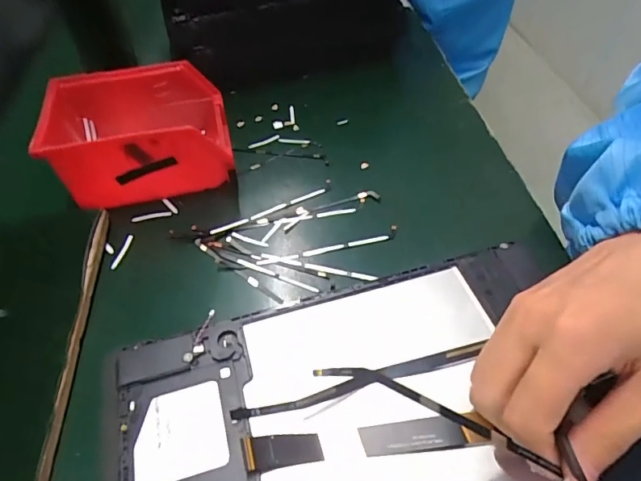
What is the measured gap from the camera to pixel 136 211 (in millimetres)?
389

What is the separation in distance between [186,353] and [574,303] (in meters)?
0.184

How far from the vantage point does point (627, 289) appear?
18.1 cm

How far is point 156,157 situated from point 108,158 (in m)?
0.035

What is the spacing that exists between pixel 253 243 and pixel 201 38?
0.262 meters

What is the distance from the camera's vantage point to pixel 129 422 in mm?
219

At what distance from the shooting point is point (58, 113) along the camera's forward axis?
0.414 meters

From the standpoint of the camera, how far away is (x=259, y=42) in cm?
51.3

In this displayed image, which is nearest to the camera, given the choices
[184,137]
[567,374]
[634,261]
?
[567,374]

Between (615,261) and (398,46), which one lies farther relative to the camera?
(398,46)

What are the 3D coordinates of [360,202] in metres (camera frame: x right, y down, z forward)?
(0.034, -0.032, 0.385)

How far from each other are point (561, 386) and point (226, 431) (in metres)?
0.145

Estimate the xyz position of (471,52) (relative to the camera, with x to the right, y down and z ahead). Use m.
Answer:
(0.293, -0.367, 0.888)

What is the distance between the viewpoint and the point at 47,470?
24.5cm

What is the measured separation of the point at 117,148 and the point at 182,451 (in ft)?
0.775

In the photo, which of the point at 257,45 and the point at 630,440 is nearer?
the point at 630,440

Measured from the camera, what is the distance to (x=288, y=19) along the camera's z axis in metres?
0.496

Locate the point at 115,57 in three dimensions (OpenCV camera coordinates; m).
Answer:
(-0.241, -0.214, 0.534)

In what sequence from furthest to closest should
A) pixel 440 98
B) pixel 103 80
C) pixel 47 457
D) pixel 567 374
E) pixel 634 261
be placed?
pixel 440 98
pixel 103 80
pixel 47 457
pixel 634 261
pixel 567 374

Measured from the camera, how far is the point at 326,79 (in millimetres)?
526

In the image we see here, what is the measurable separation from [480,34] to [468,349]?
80.4 cm

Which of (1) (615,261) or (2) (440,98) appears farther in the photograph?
(2) (440,98)

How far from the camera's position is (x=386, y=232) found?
36.0 cm
